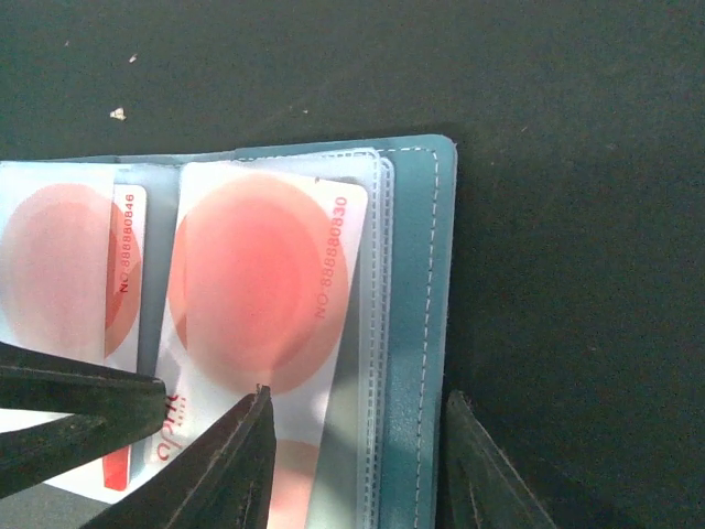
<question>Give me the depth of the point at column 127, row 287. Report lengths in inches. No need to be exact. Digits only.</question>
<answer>5</answer>
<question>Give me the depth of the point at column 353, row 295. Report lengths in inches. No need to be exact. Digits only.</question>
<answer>4</answer>
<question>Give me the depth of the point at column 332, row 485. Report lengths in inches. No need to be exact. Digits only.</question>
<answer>4</answer>
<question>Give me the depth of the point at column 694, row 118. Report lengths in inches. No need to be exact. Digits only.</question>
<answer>3</answer>
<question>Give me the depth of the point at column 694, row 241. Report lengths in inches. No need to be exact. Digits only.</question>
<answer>3</answer>
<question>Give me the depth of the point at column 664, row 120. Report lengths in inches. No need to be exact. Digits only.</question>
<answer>3</answer>
